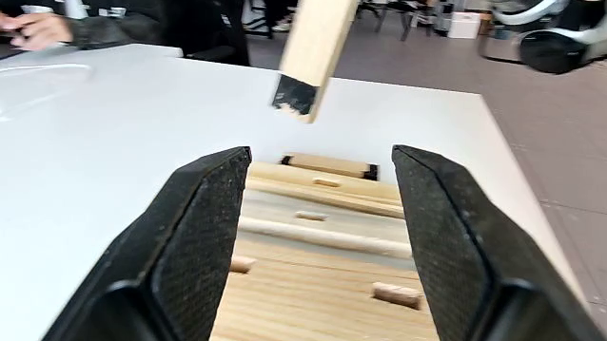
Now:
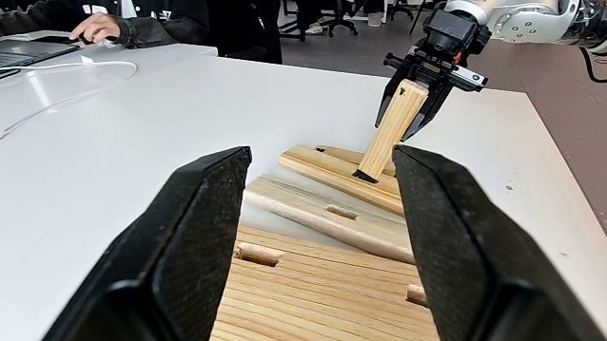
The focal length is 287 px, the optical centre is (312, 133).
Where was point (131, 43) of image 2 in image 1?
[85, 44]
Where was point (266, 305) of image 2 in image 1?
[240, 313]
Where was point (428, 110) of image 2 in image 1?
moved
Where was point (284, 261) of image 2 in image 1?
[257, 268]
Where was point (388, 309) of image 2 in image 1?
[355, 306]
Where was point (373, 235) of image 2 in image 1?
[341, 236]
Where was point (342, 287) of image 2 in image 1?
[313, 289]
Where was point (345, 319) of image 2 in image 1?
[316, 320]
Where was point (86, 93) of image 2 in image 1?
[36, 100]
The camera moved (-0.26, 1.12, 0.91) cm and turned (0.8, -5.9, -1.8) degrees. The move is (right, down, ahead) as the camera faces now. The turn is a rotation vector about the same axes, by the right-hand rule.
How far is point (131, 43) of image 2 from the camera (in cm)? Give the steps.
In image 1: (85, 44)
Lens distortion: small
Corrected for the turn = (85, 44) rotated by (-0.8, 5.9, 1.8) degrees = (133, 48)
Parallax in y = 48 - 43 = 5 px, too small to triangulate
Depth by eye: about 84.8 cm
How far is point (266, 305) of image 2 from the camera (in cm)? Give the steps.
In image 1: (240, 313)
Lens distortion: small
Corrected for the turn = (240, 313) rotated by (-0.8, 5.9, 1.8) degrees = (265, 313)
Parallax in y = 313 - 305 = 8 px, too small to triangulate
Depth by eye: about 20.4 cm
